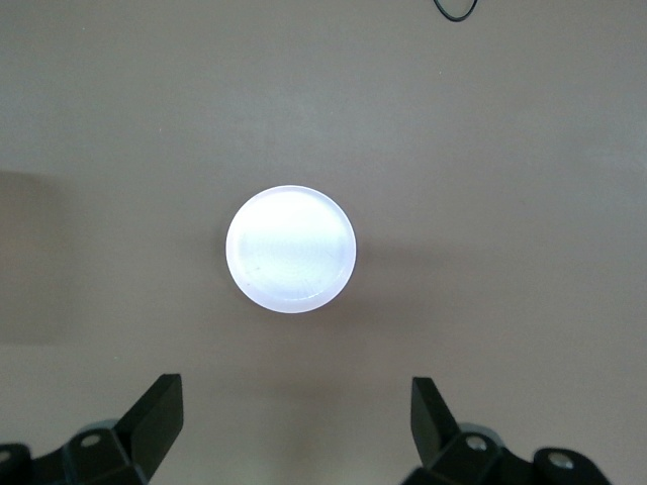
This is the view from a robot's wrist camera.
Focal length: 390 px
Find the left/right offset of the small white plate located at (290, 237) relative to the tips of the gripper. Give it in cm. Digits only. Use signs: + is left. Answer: 3.6
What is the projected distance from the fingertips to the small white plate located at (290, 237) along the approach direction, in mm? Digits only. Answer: 401
